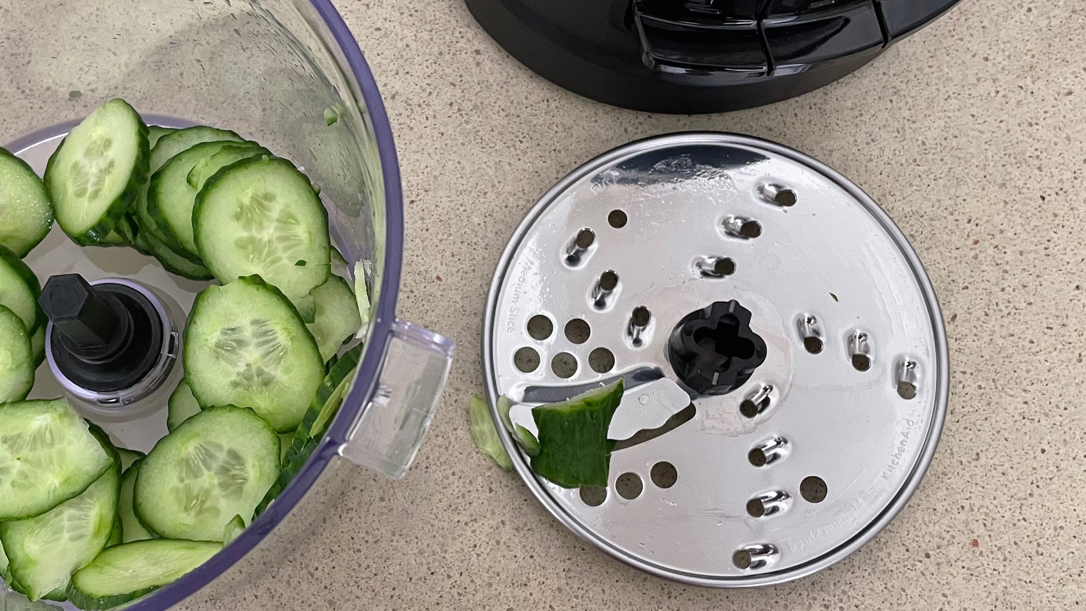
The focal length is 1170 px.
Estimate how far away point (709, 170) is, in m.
0.397
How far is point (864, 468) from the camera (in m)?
0.377
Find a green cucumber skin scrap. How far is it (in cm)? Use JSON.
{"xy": [577, 439], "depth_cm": 35.6}
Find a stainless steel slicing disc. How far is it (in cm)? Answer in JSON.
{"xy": [792, 404], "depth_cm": 37.8}
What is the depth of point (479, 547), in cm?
37.8
